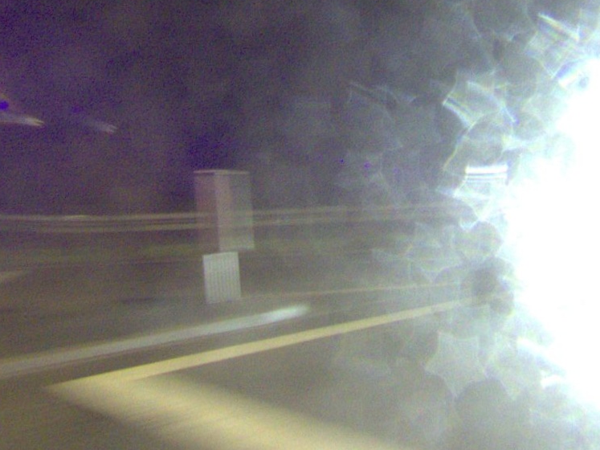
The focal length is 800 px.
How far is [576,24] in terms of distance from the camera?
3313 centimetres

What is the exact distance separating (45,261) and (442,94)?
28.5 m

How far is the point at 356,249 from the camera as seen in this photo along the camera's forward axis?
14.6 metres

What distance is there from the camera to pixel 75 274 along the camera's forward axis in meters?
11.7

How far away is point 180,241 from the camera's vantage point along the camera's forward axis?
804 inches

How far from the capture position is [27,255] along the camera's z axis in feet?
45.6

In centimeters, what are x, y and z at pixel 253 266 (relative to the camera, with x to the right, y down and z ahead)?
(-69, 58, 1199)

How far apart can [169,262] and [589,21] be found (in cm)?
2369

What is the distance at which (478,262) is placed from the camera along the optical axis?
1140 centimetres

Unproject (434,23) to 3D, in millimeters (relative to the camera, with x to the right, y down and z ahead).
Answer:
(6301, -9108, 37043)

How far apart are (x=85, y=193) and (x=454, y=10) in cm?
2355

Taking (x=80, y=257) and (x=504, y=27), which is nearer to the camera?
(x=80, y=257)

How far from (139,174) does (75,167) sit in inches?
71.4

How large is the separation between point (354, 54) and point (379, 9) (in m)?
2.37

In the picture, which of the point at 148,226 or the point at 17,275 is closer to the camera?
the point at 17,275

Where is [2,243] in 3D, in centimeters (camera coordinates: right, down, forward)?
(-563, 34, 1492)

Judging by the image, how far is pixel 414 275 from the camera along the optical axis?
10.0 meters

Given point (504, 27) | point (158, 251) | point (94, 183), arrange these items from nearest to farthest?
point (158, 251)
point (94, 183)
point (504, 27)

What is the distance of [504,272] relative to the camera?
397 inches

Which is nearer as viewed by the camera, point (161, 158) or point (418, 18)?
point (161, 158)

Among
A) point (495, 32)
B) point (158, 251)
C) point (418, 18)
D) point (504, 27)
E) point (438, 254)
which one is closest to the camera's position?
point (438, 254)

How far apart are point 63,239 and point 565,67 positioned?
926 inches

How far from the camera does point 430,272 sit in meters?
10.3
